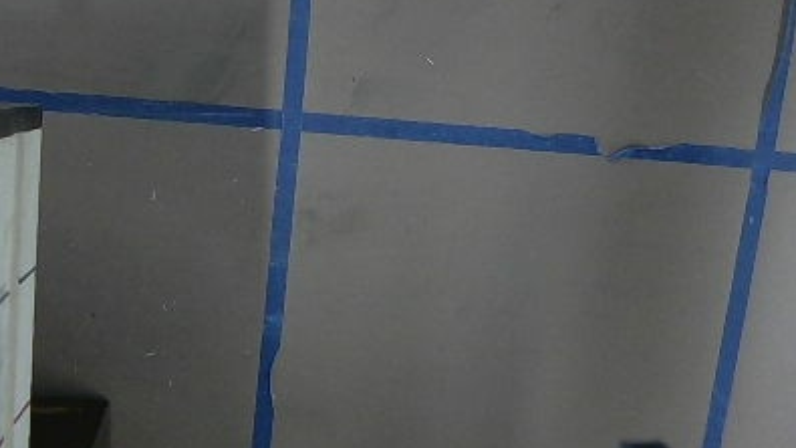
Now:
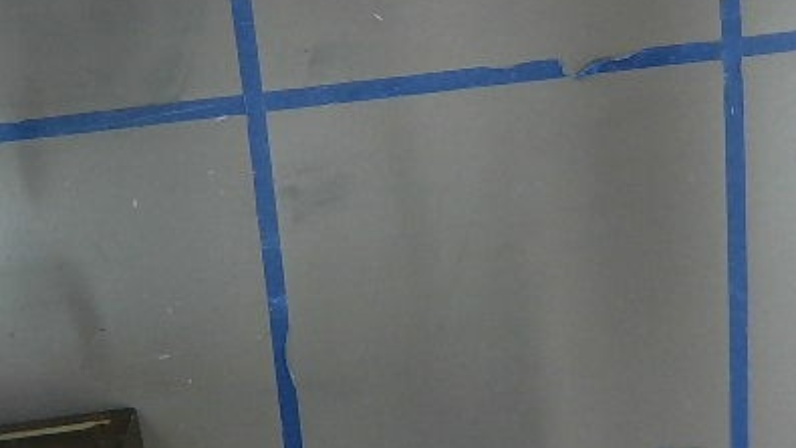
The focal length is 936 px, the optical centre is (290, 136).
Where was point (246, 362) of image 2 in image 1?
[230, 375]
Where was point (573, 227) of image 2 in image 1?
[577, 303]
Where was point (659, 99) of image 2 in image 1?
[685, 195]
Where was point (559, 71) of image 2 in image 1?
[593, 149]
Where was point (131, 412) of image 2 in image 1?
[105, 404]
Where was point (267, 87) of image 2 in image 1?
[307, 108]
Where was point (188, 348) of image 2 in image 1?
[175, 350]
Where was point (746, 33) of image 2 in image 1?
[780, 148]
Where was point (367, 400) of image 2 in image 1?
[342, 435]
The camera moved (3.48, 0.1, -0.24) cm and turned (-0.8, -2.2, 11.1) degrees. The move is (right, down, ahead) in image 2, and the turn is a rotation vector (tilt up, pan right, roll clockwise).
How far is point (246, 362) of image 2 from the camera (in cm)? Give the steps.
Same point in image 1: (230, 375)
Lens distortion: small
With the camera's turn undone = (230, 375) rotated by (0.8, 2.2, -11.1) degrees = (312, 365)
Shift in x = 312 - 246 = 66 px
Pixels from centre = 312 - 290 = 22 px
Depth = (focal length × move right - pixels from centre × move ahead) / shift = (936 × 3.48 - 22 × (-0.24)) / 66 = (3257.28 - (-5.28)) / 66 = 3262.56 / 66 = 49.4 cm
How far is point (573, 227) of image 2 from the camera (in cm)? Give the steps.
Same point in image 1: (577, 303)
Lens distortion: small
With the camera's turn undone = (577, 303) rotated by (0.8, 2.2, -11.1) degrees = (642, 229)
Shift in x = 642 - 573 = 69 px
Pixels from centre = 642 - 290 = 352 px
Depth = (focal length × move right - pixels from centre × move ahead) / shift = (936 × 3.48 - 352 × (-0.24)) / 69 = (3257.28 - (-84.48)) / 69 = 3341.76 / 69 = 48.4 cm
